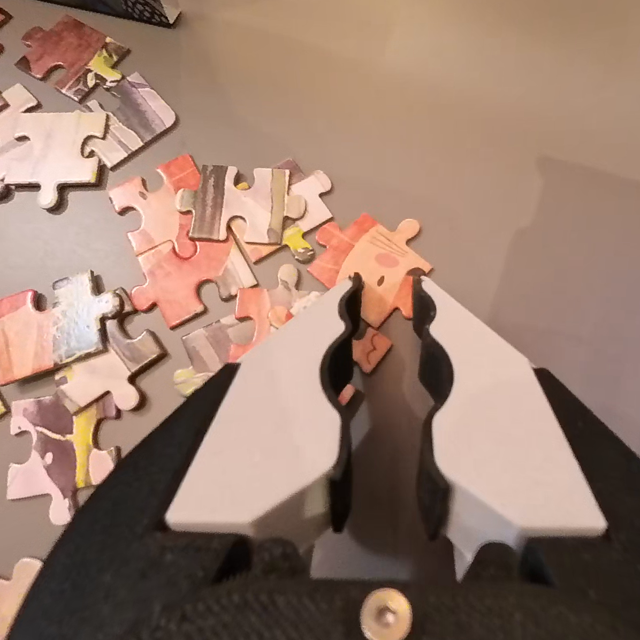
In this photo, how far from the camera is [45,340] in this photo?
164 millimetres

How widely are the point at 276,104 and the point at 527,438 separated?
16.3 centimetres

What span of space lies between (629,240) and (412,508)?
0.125 m

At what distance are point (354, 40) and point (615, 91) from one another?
0.112m

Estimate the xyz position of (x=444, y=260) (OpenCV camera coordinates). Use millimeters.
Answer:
(47, -22, 154)

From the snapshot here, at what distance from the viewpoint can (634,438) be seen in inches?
5.03

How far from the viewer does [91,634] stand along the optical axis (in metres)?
0.057

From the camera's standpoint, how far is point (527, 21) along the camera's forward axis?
0.575 feet

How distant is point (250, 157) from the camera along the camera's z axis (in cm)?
17.6

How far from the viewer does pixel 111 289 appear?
0.167 meters

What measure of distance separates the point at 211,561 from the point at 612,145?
0.627 ft

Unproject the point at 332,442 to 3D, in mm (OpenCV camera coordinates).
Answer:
(3, 21, 77)

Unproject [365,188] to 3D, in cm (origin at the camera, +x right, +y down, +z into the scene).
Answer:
(1.9, -5.1, 16.6)

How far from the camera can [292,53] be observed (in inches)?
7.35

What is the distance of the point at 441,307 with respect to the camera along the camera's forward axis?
0.109 m

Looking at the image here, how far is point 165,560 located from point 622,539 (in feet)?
0.210

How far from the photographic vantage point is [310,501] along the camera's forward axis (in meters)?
0.069
